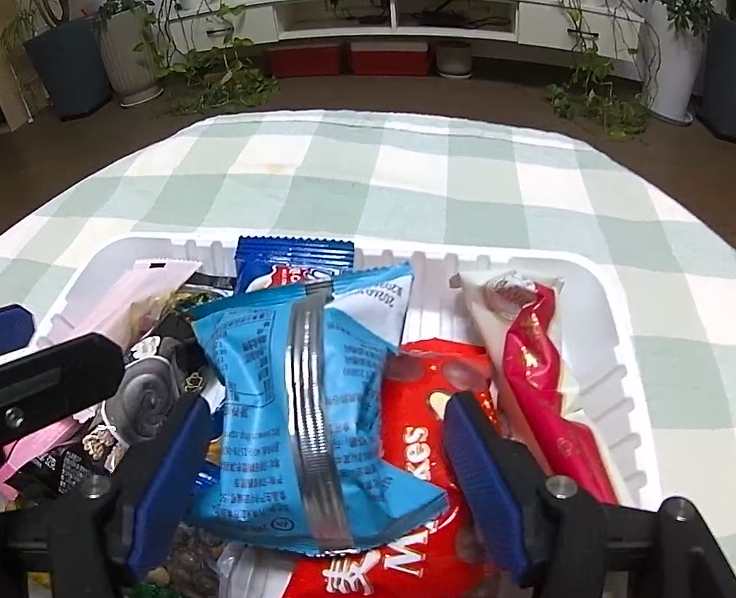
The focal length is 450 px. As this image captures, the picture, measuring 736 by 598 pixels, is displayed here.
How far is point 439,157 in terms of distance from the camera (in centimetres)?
31.7

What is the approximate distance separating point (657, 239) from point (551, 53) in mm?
1918

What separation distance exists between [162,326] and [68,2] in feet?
8.70

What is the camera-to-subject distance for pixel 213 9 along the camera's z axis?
159.0cm

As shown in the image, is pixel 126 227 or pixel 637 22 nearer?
pixel 126 227

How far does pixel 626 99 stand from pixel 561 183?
1763mm

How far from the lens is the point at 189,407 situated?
0.10m

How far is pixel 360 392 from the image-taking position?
0.368ft

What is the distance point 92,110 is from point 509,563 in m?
2.70

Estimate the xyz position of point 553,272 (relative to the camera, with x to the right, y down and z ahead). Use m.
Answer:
(0.090, -0.012, 0.200)

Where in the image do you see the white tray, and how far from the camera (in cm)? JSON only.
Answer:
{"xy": [614, 363], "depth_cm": 16.5}

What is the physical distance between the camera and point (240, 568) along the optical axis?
13.4cm

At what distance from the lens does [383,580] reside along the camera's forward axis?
10.8cm

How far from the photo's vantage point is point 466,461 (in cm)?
9.9

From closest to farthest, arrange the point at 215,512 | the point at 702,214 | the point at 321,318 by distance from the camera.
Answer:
the point at 215,512 < the point at 321,318 < the point at 702,214

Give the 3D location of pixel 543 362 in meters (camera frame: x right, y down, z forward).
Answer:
(0.062, 0.022, 0.146)

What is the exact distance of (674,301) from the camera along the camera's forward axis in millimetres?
215

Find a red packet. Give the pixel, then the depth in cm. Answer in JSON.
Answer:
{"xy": [425, 580], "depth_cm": 10.8}

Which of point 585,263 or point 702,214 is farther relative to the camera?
point 702,214
